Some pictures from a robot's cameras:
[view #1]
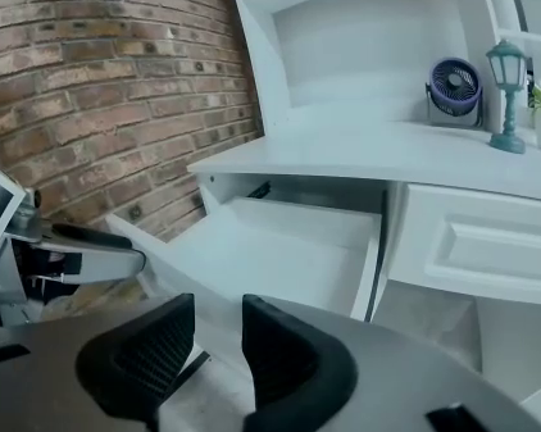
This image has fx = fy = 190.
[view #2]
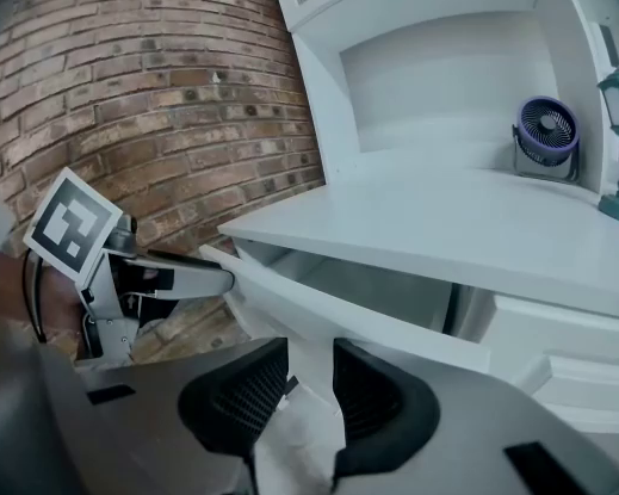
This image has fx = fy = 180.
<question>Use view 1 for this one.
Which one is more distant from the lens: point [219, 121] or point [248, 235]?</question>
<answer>point [219, 121]</answer>
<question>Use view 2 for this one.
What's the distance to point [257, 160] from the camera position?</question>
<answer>about 506 millimetres</answer>
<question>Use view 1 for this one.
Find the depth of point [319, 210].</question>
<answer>about 390 millimetres</answer>
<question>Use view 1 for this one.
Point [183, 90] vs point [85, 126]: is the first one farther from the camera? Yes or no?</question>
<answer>yes</answer>
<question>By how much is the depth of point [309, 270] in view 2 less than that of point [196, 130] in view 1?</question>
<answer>75 millimetres</answer>
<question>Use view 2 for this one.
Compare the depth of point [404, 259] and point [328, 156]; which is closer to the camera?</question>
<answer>point [404, 259]</answer>
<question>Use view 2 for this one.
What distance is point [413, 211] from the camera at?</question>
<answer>about 166 millimetres</answer>
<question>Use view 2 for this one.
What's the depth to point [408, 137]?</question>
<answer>about 582 millimetres</answer>
